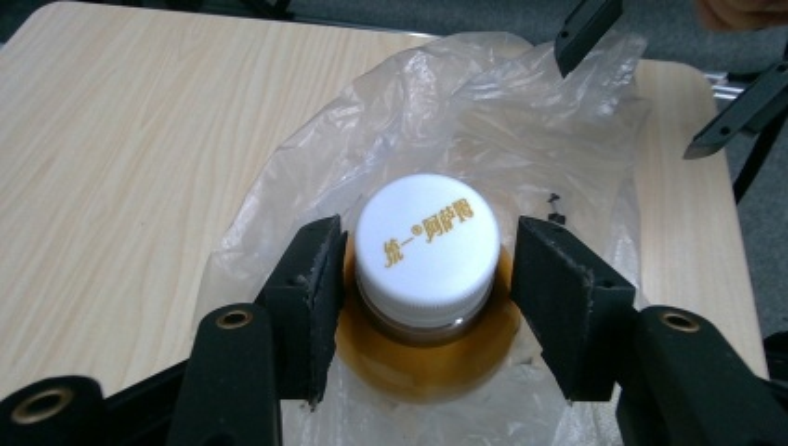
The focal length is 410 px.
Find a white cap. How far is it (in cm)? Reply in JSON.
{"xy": [428, 236], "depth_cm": 6.9}
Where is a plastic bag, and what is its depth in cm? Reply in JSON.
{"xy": [467, 110], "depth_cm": 24.5}
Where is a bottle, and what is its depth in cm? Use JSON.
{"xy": [428, 327], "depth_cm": 7.6}
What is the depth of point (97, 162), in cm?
30.2
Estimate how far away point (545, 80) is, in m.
0.227
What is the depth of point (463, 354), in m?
0.088
